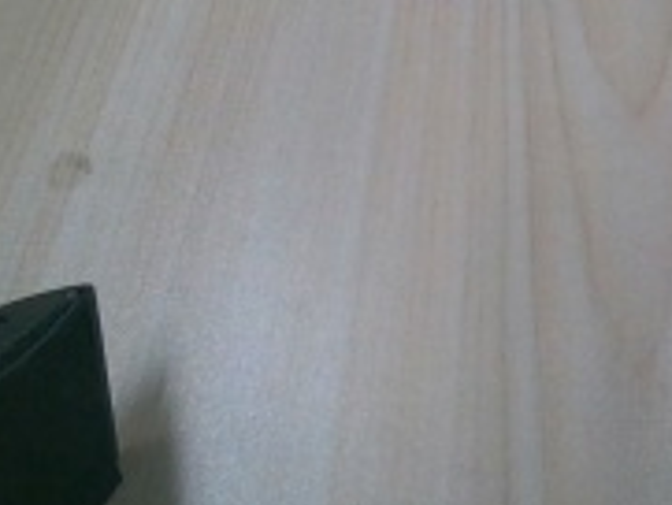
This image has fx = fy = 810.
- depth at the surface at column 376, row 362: 4.0 in
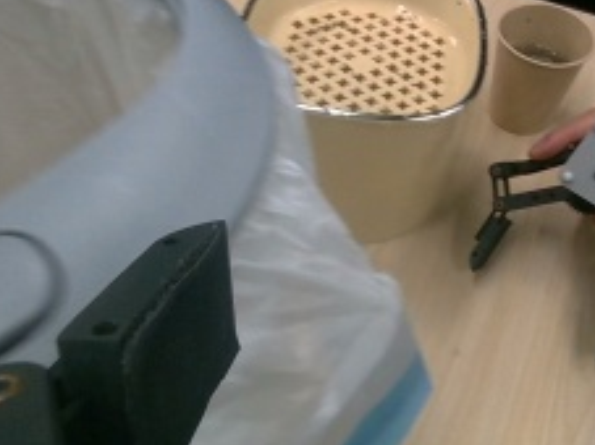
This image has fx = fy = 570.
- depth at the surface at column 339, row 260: 5.2 in
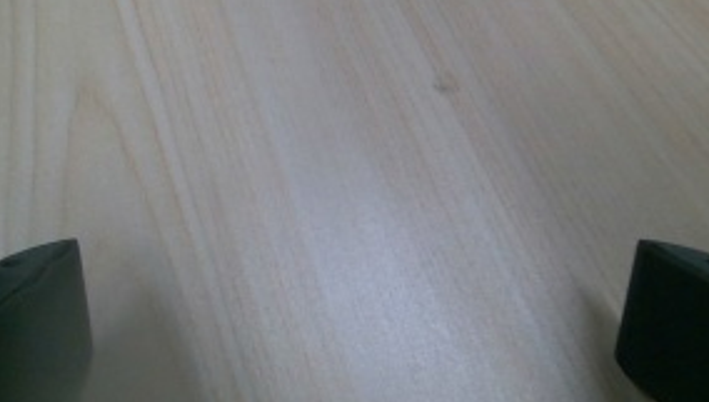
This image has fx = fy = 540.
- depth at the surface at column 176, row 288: 3.9 in
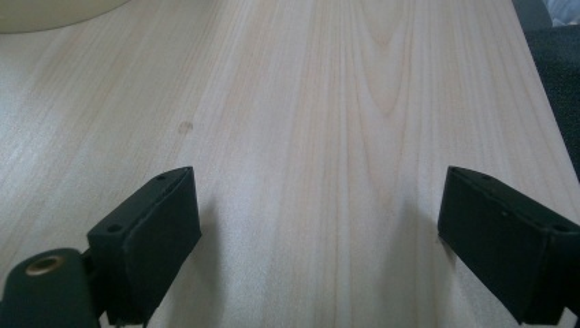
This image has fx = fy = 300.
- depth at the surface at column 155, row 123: 4.8 in
